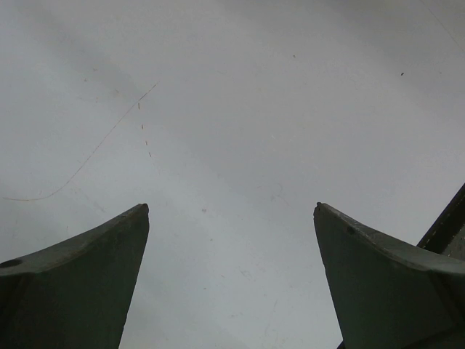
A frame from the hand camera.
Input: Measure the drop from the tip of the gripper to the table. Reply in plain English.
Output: The fingertips are 12.3 cm off the table.
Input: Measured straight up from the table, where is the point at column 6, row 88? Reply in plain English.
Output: Relative to the table, the height of the point at column 6, row 88 is 0.0 cm.
